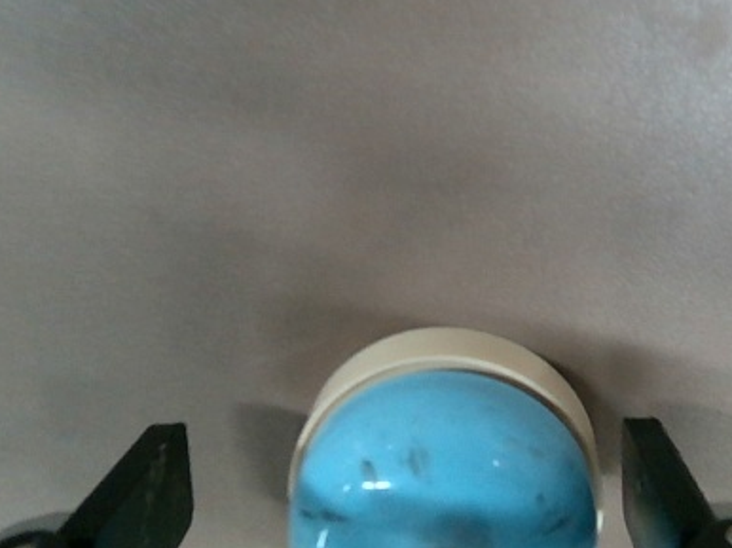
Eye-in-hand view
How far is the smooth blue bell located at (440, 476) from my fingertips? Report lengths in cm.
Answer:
4.2
